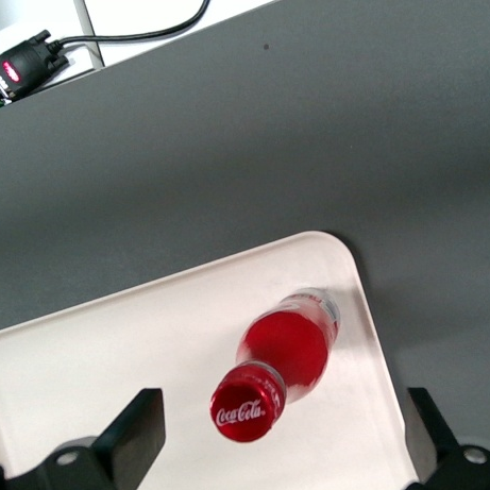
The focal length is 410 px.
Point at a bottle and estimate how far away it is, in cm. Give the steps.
Pixel: (285, 345)
Edges: (239, 345), (316, 384)
Size in the image = sqrt((316 - 239)**2 + (384 - 345)**2) = 86 px
True size ~ 4.6 cm
Distance = focal length * true size / size in the image = 410 * 4.6 / 86 = 21.9 cm
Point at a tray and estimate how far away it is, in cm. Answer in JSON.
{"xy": [47, 379], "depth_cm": 37.0}
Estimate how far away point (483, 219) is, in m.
0.321
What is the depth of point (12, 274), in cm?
37.2
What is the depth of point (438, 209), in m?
0.325
